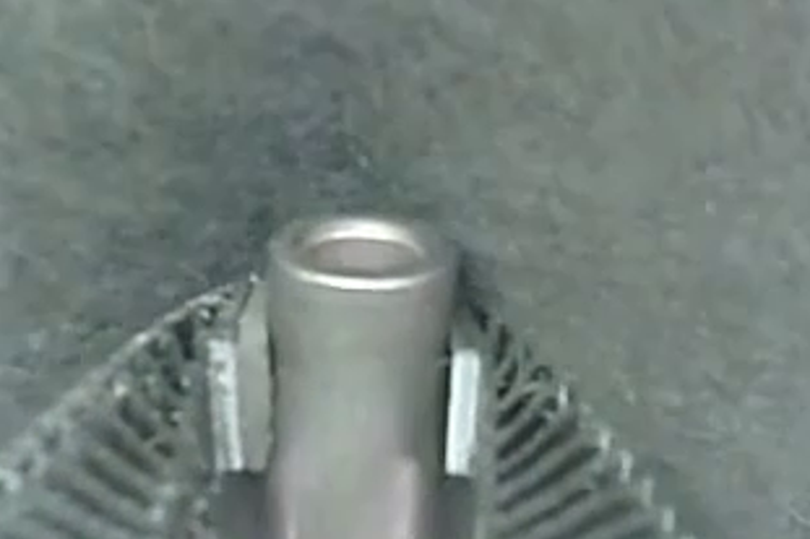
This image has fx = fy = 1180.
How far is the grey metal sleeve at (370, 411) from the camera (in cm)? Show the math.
Actual span ≈ 1.8 cm
Edges: (274, 411), (441, 411)
Apparent span = 441 - 274 = 167 px
Distance from the camera = focal length · actual span / apparent span = 1180 · 1.8 / 167 = 12.7 cm
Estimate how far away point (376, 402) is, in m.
0.121
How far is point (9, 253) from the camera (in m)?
0.158
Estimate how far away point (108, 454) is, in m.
0.100
